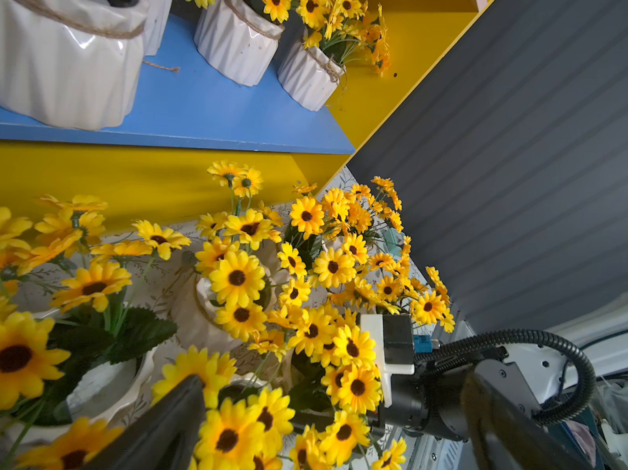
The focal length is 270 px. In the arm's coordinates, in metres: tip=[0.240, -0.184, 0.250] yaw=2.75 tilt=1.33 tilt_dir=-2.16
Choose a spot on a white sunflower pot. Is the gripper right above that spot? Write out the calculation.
White sunflower pot: at (59, 73)
Where the gripper would land: (218, 440)
Error right in the picture ≈ -0.158 m
Error up in the picture ≈ 0.137 m
Picture right, in the arm's axes = (cos(yaw), sin(yaw)) = (cos(2.75), sin(2.75)) = (-0.924, 0.382)
Picture up, in the arm's axes = (-sin(yaw), cos(yaw)) = (-0.382, -0.924)
Move = error right * picture right + error up * picture up = -0.158 * (-0.924, 0.382) + 0.137 * (-0.382, -0.924) = (0.094, -0.187) m
Goal = tip + move = (0.240, -0.184) + (0.094, -0.187) = (0.334, -0.371) m
Distance to move = sqrt(0.094^2 + (-0.187)^2) = 0.209 m
Lined up (within 0.02 m)? 0.209 >= 0.02, so no
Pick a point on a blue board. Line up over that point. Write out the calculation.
Blue board: at (193, 111)
Where the gripper would land: (218, 440)
Error right in the picture ≈ -0.109 m
Error up in the picture ≈ 0.244 m
Picture right, in the arm's axes = (cos(yaw), sin(yaw)) = (cos(2.75), sin(2.75)) = (-0.924, 0.382)
Picture up, in the arm's axes = (-sin(yaw), cos(yaw)) = (-0.382, -0.924)
Move = error right * picture right + error up * picture up = -0.109 * (-0.924, 0.382) + 0.244 * (-0.382, -0.924) = (0.008, -0.267) m
Goal = tip + move = (0.240, -0.184) + (0.008, -0.267) = (0.248, -0.451) m
Distance to move = sqrt(0.008^2 + (-0.267)^2) = 0.267 m
Already lined up (within 0.02 m)? 0.267 >= 0.02, so no
